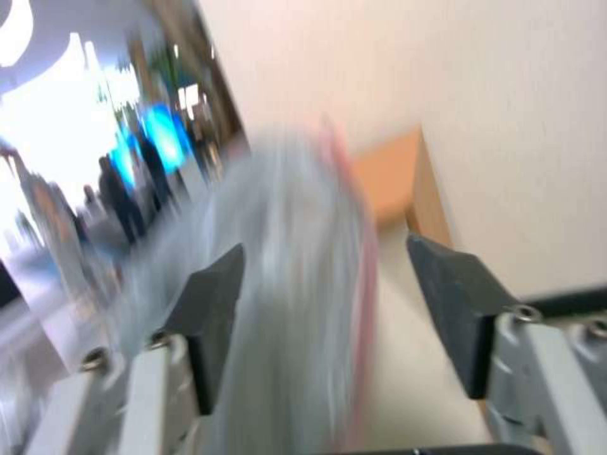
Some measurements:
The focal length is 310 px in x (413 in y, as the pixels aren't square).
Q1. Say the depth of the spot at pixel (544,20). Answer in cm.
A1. 58.0 cm

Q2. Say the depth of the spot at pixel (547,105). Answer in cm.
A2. 62.1 cm

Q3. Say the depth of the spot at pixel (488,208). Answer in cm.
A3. 72.6 cm

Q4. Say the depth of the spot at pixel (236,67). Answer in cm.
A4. 81.4 cm

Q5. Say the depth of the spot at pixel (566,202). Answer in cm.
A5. 67.1 cm

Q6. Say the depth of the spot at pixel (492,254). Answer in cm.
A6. 76.0 cm

